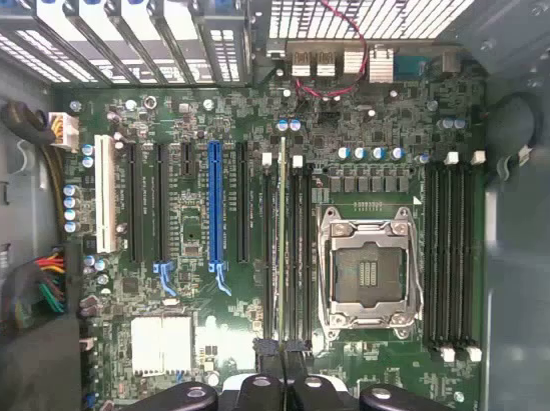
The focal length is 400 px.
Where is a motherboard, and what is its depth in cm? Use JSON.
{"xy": [239, 216], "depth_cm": 30.0}
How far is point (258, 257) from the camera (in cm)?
30.4
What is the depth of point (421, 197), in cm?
30.4
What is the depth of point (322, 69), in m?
0.28
